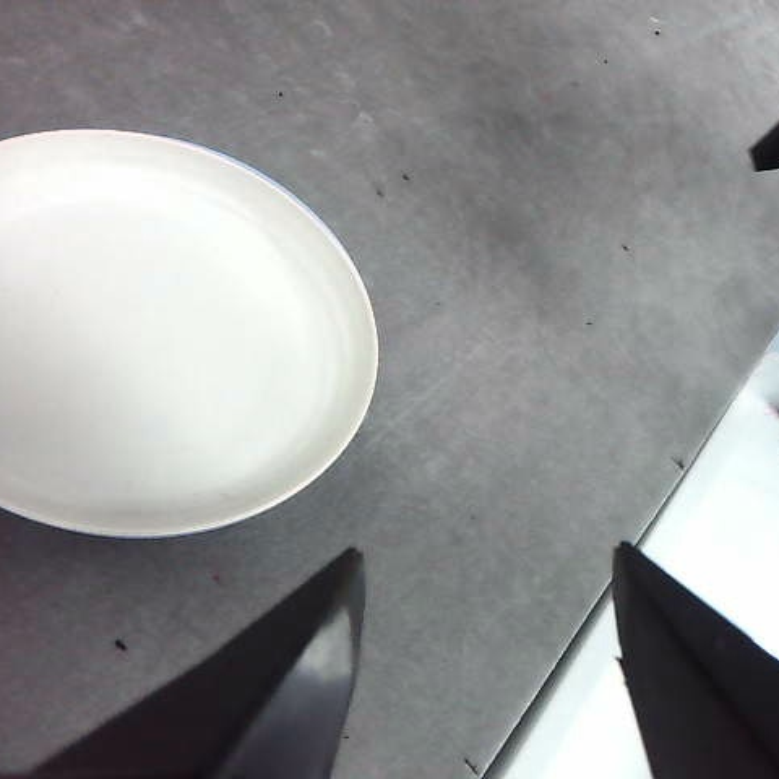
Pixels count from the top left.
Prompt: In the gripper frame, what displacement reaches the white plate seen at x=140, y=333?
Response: 6.3 inches left, 0.9 inches down, 8.7 inches forward

